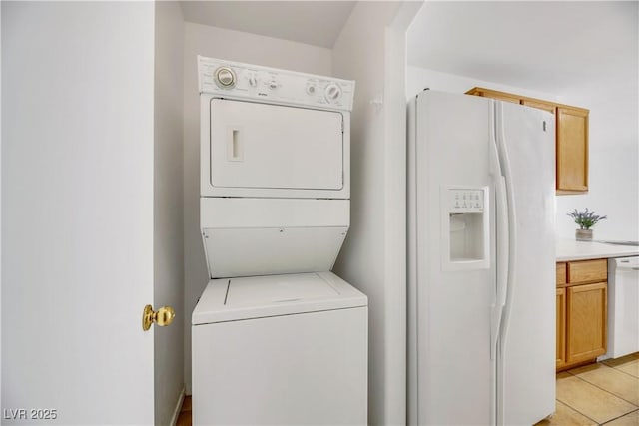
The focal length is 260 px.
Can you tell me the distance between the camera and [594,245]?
289 centimetres

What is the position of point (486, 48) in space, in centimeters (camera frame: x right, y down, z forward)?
(149, -147, 233)

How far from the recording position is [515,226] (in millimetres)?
1410

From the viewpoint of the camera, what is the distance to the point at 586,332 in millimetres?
2291

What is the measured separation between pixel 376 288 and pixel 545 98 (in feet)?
11.4

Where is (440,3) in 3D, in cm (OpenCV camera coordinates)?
(83, -144, 179)

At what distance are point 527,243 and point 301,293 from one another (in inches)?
52.4

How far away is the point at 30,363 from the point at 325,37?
2.40 m

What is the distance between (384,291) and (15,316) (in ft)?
4.26

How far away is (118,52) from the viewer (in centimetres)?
56

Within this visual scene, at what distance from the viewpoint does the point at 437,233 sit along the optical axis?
134 centimetres

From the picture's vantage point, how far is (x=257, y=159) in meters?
1.30

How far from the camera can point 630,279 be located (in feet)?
7.95

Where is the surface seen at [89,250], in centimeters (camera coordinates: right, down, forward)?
(-46, 8, 52)

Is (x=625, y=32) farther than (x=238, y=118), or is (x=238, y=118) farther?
(x=625, y=32)

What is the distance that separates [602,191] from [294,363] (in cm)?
512

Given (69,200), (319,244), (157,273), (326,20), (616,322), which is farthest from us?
(616,322)

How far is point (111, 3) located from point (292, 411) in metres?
1.44

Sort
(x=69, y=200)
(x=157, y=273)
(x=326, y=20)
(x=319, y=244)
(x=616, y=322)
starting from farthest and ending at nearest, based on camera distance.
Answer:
(x=616, y=322)
(x=326, y=20)
(x=319, y=244)
(x=157, y=273)
(x=69, y=200)

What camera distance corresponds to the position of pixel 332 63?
2227 mm

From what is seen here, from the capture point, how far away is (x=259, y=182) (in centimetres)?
130

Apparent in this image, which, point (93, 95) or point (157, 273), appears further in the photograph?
point (157, 273)
